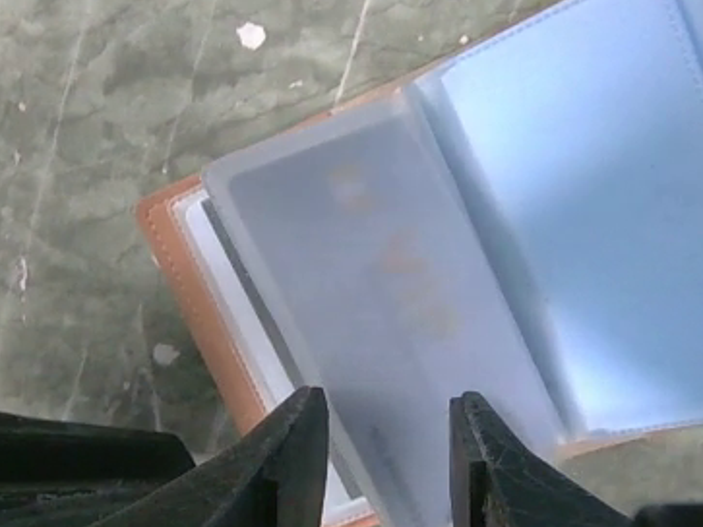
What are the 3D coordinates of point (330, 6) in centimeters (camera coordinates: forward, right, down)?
(19.3, -0.5, -6.3)

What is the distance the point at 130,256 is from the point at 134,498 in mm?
76

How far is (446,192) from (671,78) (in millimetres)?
53

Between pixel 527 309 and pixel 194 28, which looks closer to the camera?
pixel 527 309

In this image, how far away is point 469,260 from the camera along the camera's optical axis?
173 millimetres

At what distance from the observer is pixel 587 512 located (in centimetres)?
8.3

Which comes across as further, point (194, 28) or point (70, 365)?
point (70, 365)

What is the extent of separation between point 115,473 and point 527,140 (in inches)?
5.20

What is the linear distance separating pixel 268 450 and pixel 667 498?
12.7 centimetres

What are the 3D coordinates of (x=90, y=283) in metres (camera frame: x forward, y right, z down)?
(0.235, -0.078, 0.006)

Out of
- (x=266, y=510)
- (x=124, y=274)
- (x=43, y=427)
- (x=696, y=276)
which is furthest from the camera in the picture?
(x=124, y=274)

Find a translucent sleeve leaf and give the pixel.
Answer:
[366,281]

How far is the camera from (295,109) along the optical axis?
7.94 inches

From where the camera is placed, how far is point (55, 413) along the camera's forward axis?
0.822 ft

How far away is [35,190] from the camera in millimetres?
235

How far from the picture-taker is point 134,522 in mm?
84

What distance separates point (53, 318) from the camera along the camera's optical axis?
9.54 inches

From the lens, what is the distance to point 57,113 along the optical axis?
22.7 centimetres
